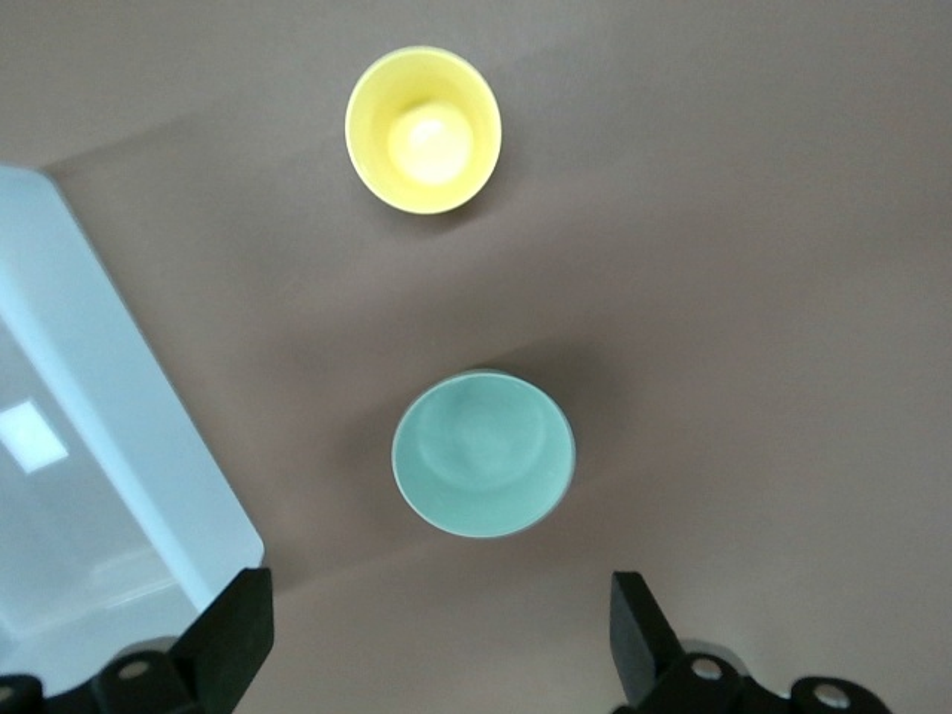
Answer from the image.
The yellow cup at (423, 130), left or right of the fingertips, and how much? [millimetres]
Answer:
24 millimetres left
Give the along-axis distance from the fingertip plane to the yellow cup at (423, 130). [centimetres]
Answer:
19.5 centimetres
